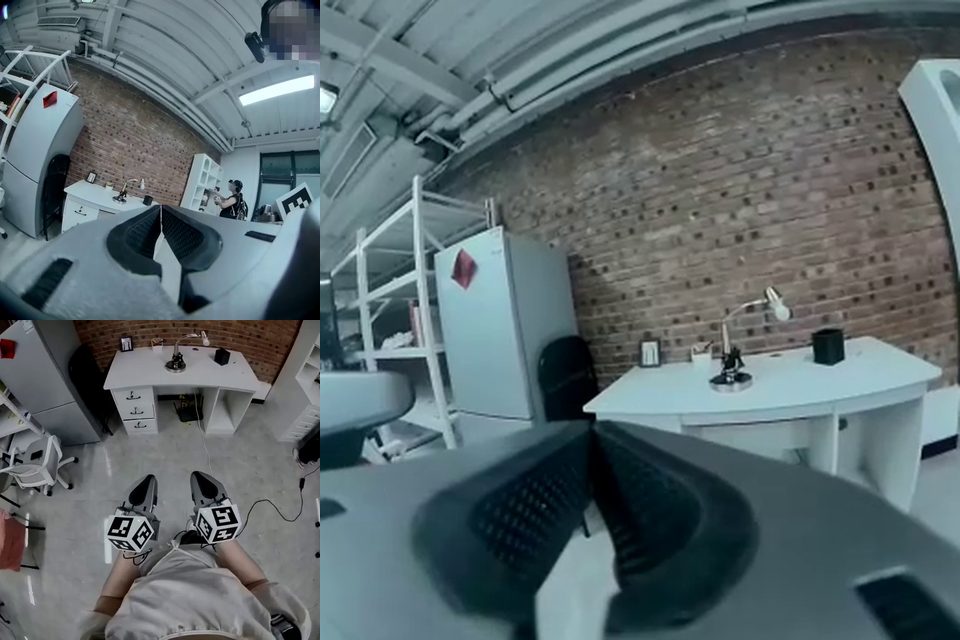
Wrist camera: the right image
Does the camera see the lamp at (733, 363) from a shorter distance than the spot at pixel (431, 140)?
yes

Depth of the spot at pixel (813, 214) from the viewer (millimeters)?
1241 millimeters

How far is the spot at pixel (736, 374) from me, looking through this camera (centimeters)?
101.7 centimeters

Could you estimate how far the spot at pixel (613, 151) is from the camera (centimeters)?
147.3 centimeters

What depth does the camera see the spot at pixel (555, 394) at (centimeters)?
123.0 centimeters

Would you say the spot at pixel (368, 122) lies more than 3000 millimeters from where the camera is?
no

